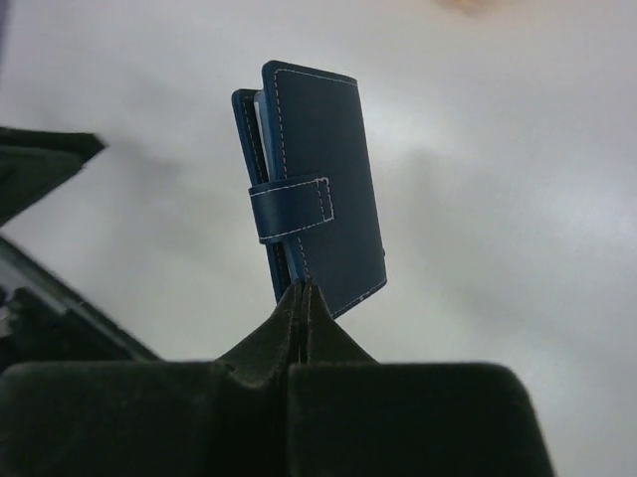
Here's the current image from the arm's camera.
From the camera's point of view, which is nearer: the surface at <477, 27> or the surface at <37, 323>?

surface at <477, 27>

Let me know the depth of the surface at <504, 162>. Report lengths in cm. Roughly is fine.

30

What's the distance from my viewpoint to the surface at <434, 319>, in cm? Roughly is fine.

33

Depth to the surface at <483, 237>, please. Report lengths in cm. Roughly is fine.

31

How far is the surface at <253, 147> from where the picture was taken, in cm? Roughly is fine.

16

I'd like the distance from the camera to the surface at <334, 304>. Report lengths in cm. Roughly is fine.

17

